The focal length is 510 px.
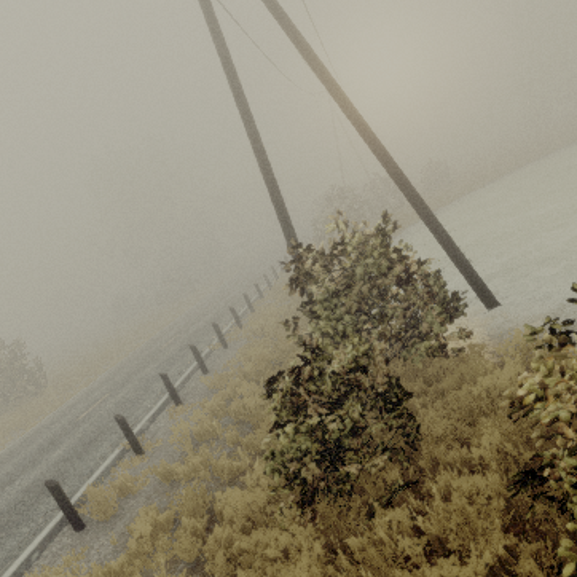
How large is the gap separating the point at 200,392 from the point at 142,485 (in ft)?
16.1

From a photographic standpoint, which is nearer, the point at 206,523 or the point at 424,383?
the point at 206,523

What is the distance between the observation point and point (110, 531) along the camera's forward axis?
7.92 metres

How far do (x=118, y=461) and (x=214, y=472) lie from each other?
376 cm

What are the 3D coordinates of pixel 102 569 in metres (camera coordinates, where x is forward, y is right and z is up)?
(6.26, -2.45, -3.73)

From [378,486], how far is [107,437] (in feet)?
30.0

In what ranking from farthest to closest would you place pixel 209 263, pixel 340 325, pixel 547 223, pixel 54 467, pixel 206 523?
pixel 209 263 > pixel 547 223 > pixel 54 467 > pixel 340 325 > pixel 206 523

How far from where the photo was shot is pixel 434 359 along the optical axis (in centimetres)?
854

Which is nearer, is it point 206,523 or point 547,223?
point 206,523

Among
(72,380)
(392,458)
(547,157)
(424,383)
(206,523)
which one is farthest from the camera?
(547,157)

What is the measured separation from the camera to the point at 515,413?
3920 mm

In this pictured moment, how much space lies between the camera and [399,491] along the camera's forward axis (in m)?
5.68

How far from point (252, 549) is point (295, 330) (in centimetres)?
430

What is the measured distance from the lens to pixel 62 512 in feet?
27.5

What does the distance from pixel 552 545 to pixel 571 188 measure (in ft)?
68.7

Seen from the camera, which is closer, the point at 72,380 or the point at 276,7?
the point at 276,7

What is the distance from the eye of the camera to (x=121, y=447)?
1164cm
